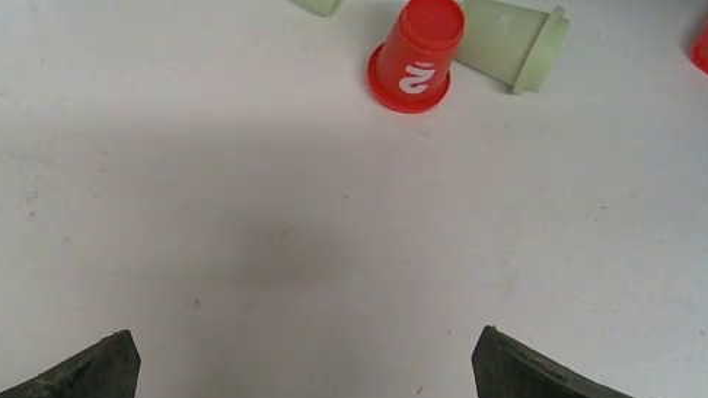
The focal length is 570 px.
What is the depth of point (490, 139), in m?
0.247
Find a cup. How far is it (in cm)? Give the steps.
Location: (512, 43)
Edge pixels: (507, 83), (517, 5)
Span in the image = √((517 - 507)² + (83 - 5)²) = 79 px
True span ≈ 3.1 cm
Depth = focal length · true span / span in the image = 570 · 3.1 / 79 = 22.4 cm
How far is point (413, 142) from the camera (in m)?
0.247
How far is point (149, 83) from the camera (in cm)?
25.6
